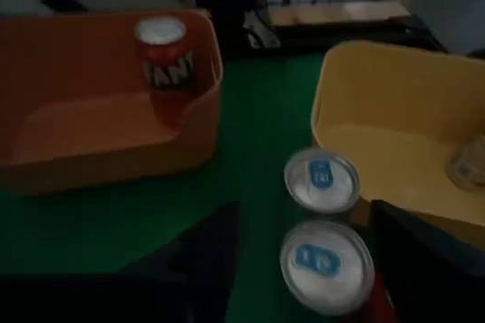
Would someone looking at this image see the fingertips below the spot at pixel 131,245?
no
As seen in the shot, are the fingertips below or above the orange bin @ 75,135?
below
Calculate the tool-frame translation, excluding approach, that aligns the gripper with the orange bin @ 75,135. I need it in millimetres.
264 mm to the left and 43 mm down
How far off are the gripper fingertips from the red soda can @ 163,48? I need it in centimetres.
approx. 26.9 cm
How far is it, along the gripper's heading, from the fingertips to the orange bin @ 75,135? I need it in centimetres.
approx. 27.1 cm
